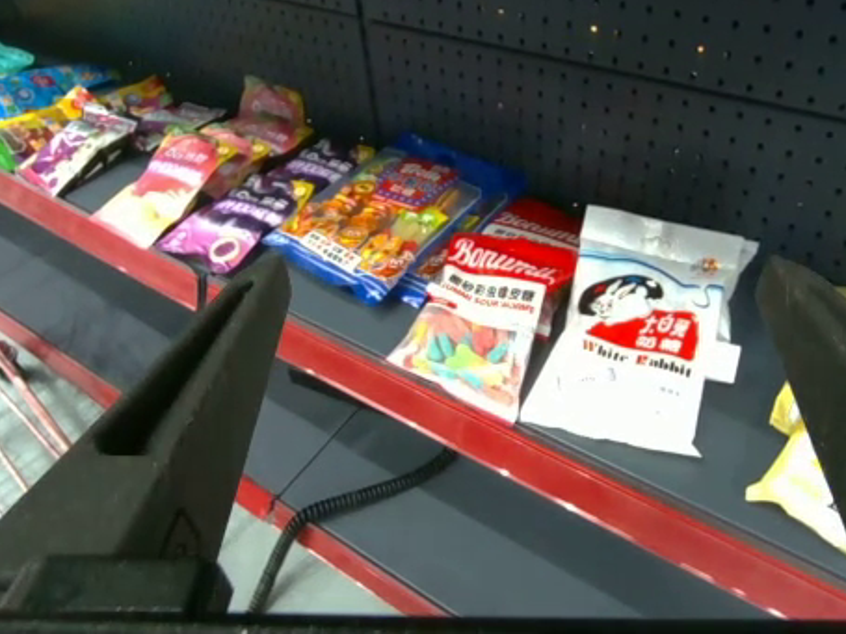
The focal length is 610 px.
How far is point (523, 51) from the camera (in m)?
0.600
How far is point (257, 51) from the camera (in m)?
0.801
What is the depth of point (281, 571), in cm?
87.3
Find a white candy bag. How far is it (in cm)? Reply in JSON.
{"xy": [644, 346], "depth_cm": 47.8}
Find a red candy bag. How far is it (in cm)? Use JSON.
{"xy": [465, 344], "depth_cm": 51.0}
